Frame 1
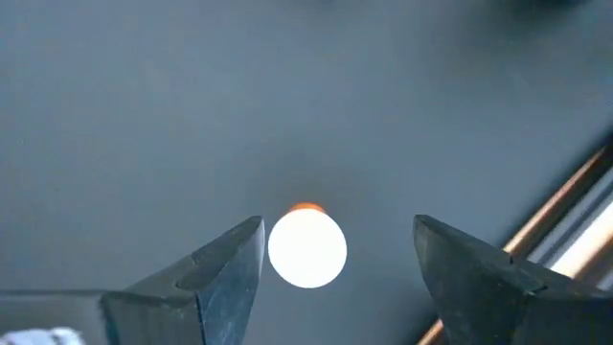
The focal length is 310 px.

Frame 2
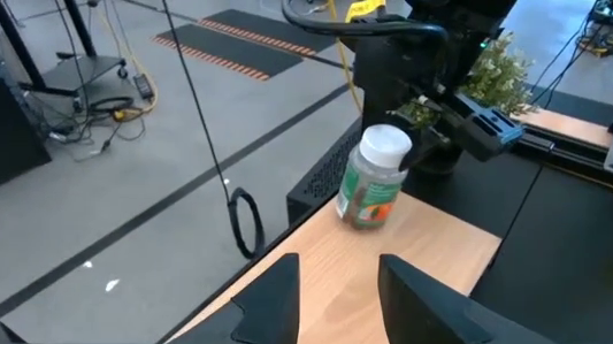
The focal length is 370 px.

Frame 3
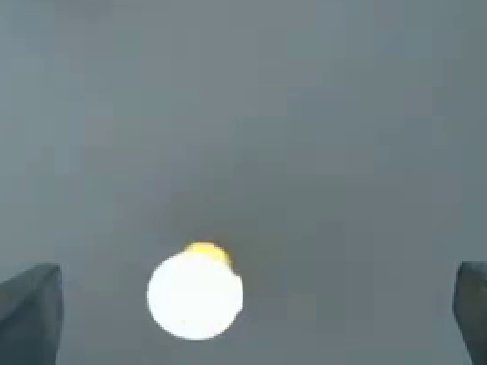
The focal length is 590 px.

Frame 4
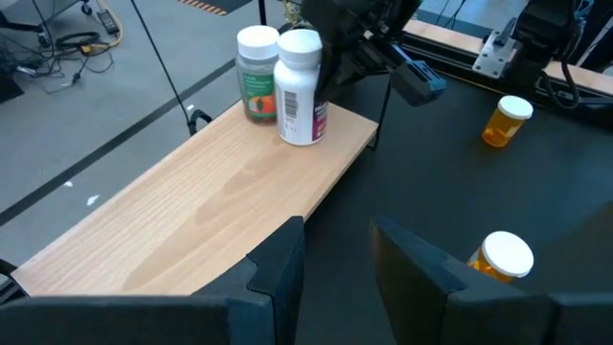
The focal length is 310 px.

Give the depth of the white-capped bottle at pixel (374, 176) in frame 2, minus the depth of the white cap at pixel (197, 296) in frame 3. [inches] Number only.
7.5
